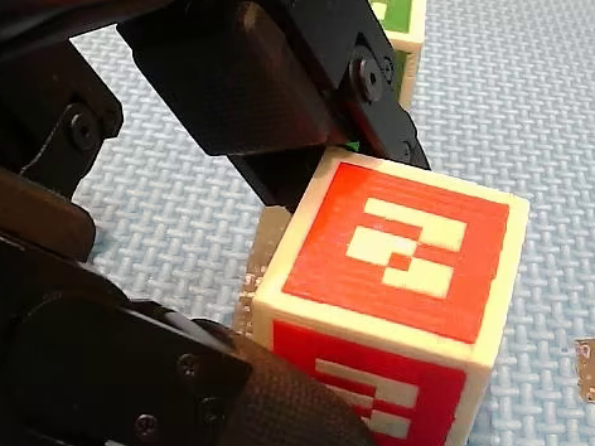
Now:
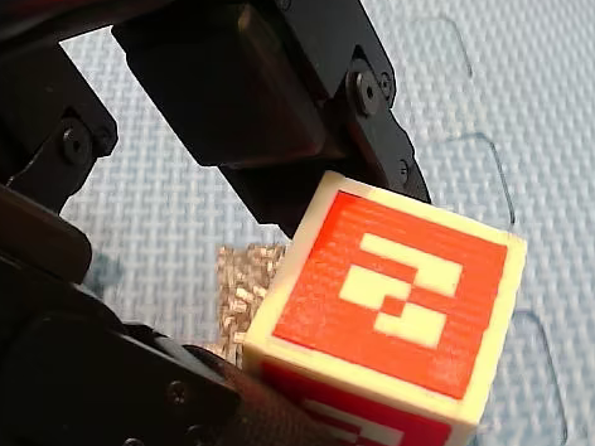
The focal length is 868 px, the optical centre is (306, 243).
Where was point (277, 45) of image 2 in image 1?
moved
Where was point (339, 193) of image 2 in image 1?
moved
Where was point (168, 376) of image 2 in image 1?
on the gripper
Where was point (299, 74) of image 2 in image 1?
moved
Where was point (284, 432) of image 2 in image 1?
on the gripper
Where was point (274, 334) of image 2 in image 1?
moved
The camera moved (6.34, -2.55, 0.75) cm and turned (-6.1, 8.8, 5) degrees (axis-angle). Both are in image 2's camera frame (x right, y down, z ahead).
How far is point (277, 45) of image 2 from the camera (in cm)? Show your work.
Same point in image 1: it moved, so can't triangulate
Depth by eye ≈ 11.3 cm
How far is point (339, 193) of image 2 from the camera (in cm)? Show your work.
Same point in image 1: it moved, so can't triangulate
Depth by eye ≈ 12.4 cm
